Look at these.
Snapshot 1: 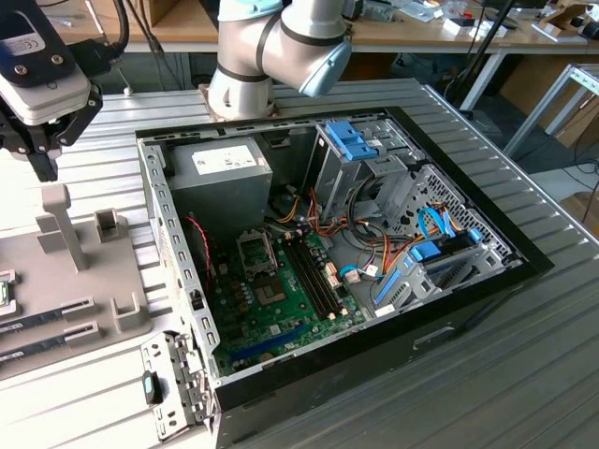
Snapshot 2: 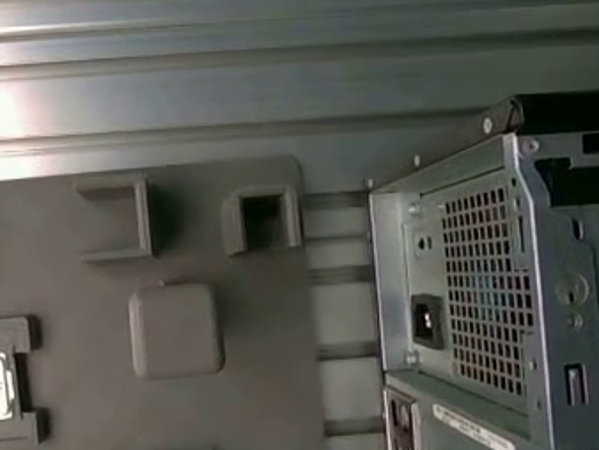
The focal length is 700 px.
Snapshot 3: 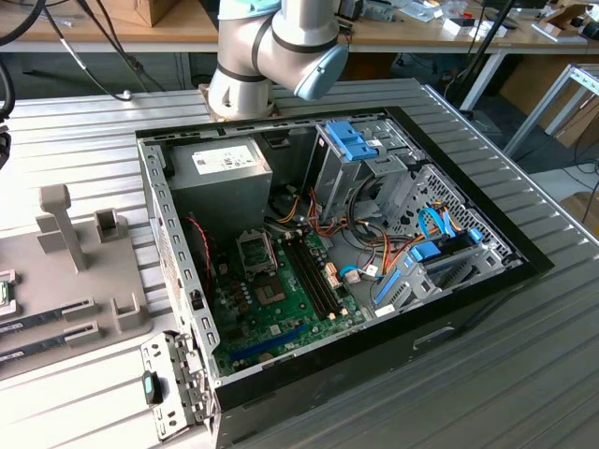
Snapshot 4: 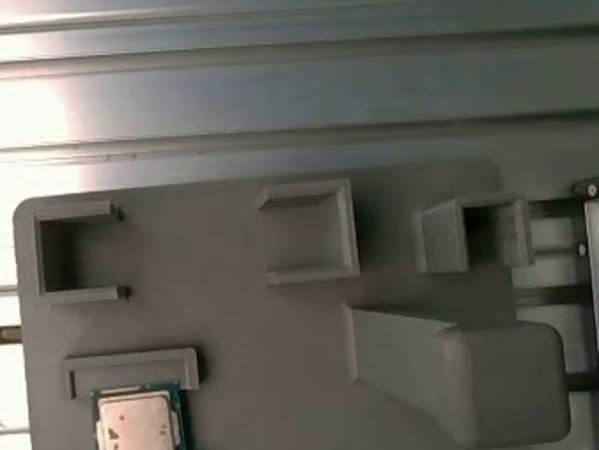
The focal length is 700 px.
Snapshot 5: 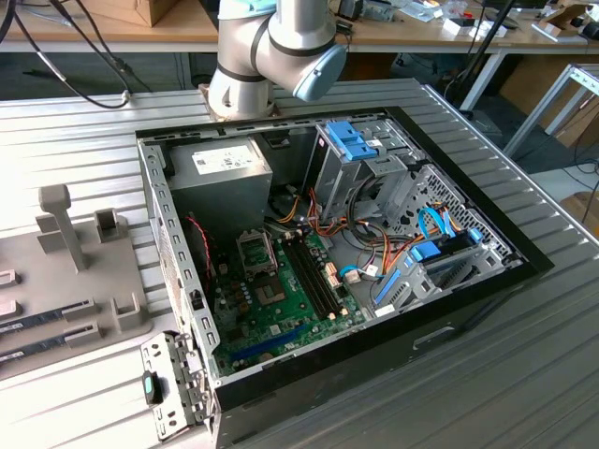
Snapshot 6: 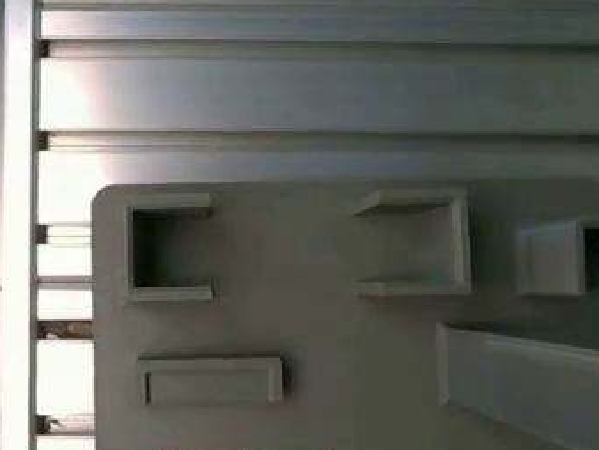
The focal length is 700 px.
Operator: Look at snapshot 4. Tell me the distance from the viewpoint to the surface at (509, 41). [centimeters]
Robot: about 34.3 cm
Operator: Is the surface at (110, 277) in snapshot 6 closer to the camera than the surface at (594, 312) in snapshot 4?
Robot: yes
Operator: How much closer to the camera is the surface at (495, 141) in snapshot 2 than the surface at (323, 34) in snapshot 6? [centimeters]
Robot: 8.0 cm
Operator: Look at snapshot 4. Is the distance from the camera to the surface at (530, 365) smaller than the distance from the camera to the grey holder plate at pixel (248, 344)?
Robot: yes
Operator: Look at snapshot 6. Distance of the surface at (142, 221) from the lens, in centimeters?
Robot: about 27.1 cm
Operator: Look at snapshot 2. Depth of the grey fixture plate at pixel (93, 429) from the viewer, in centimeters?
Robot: about 34.4 cm
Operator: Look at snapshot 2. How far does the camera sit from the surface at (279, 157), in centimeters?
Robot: about 37.1 cm
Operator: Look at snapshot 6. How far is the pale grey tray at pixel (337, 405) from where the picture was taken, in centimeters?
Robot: about 29.1 cm
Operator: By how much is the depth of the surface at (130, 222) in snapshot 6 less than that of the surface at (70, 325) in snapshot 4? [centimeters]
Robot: 5.0 cm
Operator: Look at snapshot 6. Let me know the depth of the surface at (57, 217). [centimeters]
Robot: about 28.4 cm
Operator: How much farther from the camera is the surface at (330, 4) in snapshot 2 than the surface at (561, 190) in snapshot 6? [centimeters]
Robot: 7.2 cm
